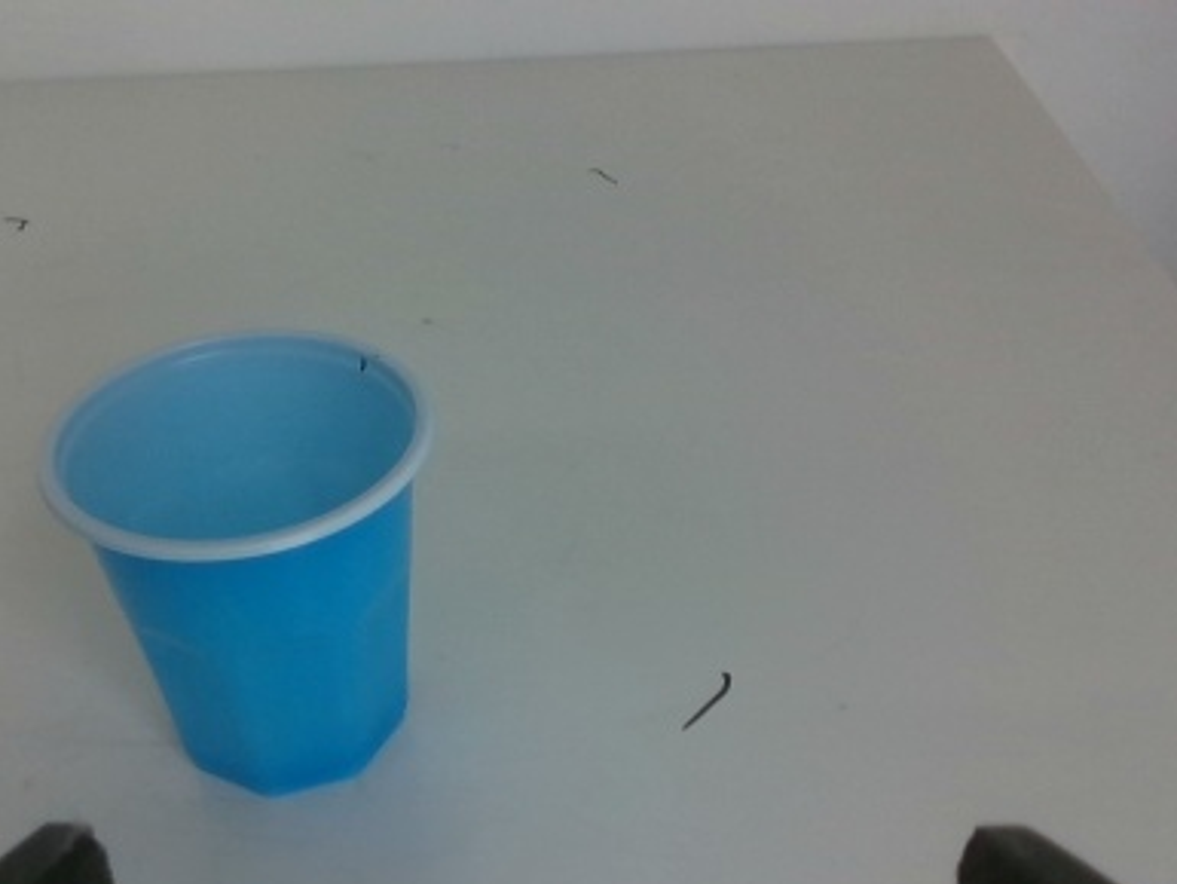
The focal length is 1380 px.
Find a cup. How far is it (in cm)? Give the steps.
Location: (236, 454)
Edge pixels: (177, 346), (390, 729)
Apparent size = sqrt((390 - 177)^2 + (729 - 346)^2) = 438 px
Physical size ≈ 9.3 cm
Distance from the camera = focal length * physical size / apparent size = 1380 * 9.3 / 438 = 29.3 cm
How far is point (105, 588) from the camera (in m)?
0.352
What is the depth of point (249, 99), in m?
0.595
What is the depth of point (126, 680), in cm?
32.6
